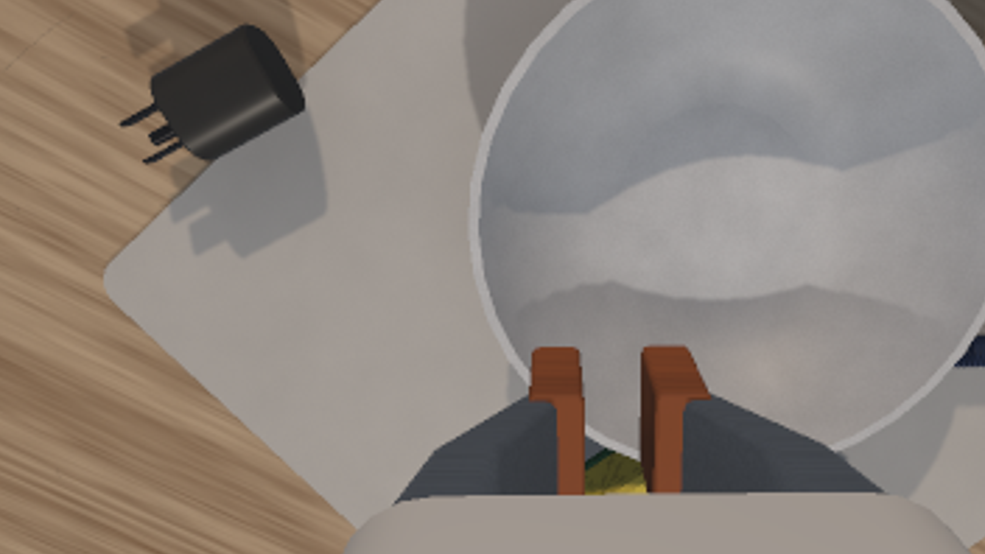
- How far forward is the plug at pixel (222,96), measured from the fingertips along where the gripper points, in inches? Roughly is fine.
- around 4 inches
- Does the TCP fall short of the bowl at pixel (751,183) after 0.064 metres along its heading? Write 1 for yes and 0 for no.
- 1
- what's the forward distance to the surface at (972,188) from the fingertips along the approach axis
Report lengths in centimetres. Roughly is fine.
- around 10 centimetres
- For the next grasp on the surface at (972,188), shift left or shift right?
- right
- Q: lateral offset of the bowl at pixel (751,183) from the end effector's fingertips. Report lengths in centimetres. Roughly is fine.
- 6 centimetres to the right
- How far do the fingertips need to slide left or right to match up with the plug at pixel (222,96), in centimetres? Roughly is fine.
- 11 centimetres to the left
